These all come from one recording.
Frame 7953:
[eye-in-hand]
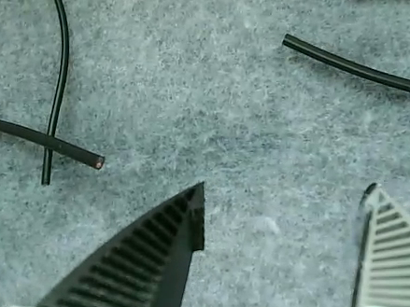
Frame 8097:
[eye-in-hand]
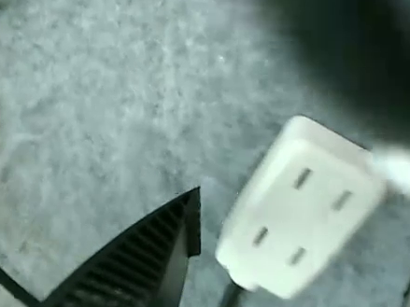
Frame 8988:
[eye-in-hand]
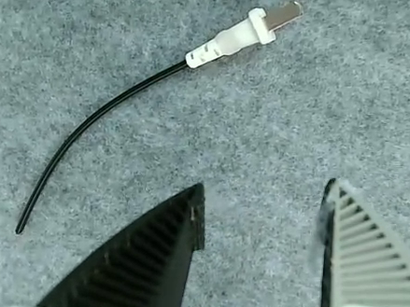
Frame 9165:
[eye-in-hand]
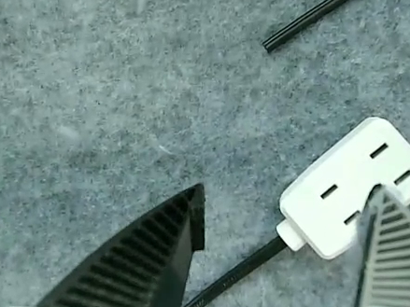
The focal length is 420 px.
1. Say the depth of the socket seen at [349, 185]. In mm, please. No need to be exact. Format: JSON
{"value_mm": 141}
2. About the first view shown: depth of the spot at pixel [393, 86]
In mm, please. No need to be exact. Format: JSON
{"value_mm": 155}
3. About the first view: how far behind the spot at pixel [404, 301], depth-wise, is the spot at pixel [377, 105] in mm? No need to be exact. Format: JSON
{"value_mm": 76}
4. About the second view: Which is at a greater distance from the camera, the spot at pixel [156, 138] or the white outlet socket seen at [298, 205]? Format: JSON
{"value": "spot at pixel [156, 138]"}
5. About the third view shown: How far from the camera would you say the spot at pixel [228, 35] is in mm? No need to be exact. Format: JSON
{"value_mm": 167}
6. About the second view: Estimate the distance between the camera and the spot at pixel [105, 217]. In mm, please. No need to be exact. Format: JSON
{"value_mm": 149}
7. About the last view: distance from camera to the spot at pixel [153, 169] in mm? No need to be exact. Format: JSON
{"value_mm": 171}
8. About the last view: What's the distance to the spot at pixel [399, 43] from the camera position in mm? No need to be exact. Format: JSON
{"value_mm": 155}
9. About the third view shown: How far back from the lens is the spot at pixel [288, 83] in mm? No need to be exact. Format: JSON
{"value_mm": 183}
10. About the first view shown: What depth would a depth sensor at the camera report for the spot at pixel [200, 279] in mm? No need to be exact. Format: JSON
{"value_mm": 175}
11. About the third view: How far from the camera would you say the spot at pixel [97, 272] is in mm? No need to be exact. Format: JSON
{"value_mm": 93}
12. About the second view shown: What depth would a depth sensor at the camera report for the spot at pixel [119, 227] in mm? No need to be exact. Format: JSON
{"value_mm": 149}
